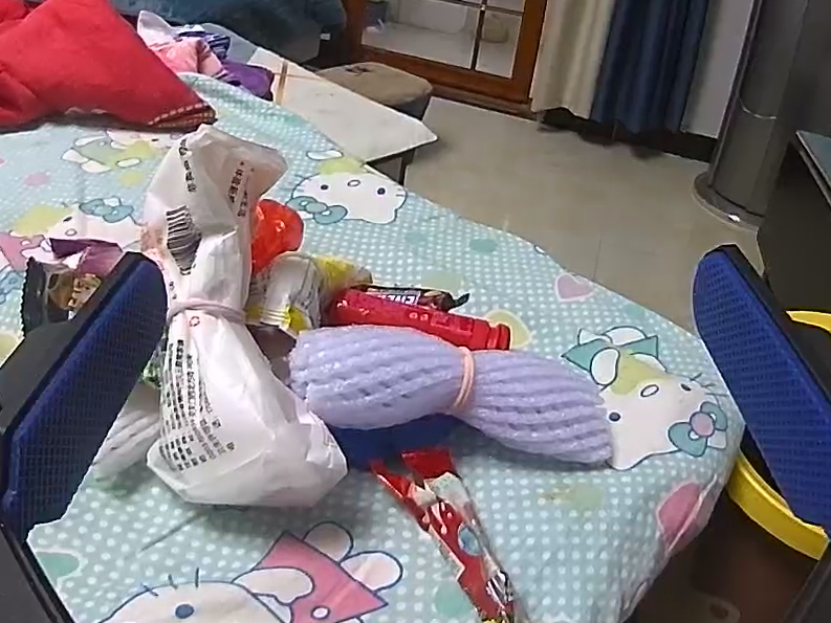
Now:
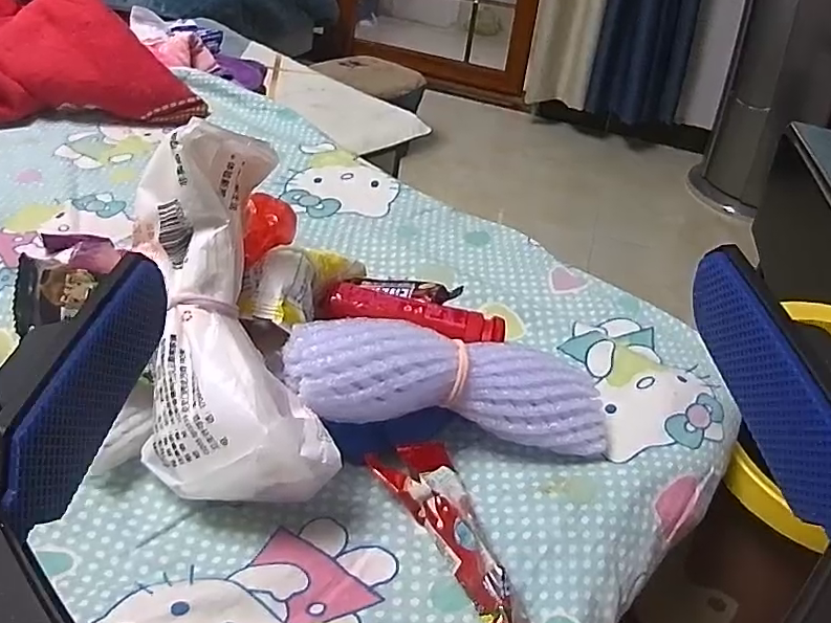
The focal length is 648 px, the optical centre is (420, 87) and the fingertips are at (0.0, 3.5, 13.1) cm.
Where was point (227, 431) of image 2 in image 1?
[234, 436]
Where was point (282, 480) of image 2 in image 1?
[288, 484]
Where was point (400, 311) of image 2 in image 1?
[406, 318]
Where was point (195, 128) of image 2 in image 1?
[204, 135]
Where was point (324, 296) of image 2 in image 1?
[331, 303]
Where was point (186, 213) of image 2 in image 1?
[194, 219]
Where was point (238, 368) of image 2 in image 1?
[245, 373]
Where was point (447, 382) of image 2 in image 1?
[453, 389]
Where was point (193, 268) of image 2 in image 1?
[201, 274]
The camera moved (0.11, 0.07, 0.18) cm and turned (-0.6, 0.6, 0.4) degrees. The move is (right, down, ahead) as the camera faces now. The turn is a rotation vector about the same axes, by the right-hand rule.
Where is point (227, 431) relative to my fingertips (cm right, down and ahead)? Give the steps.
Same point in image 1: (234, 436)
Lens distortion: too large to triangulate
Depth ≈ 19.6 cm
Right of the camera ≈ -6.7 cm
Down from the camera ≈ 12.1 cm
Offset = (right, down, depth) - fingertips = (-6.7, 12.1, 19.6) - (0.0, 3.5, 13.1) = (-6.7, 8.6, 6.5) cm
Between the fingers? no
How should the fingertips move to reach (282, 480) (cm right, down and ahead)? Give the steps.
Same point in image 1: (288, 484)
Lens distortion: too large to triangulate
Depth ≈ 19.3 cm
Right of the camera ≈ -4.8 cm
Down from the camera ≈ 13.8 cm
Offset = (right, down, depth) - fingertips = (-4.8, 13.8, 19.3) - (0.0, 3.5, 13.1) = (-4.8, 10.3, 6.2) cm
Between the fingers? no
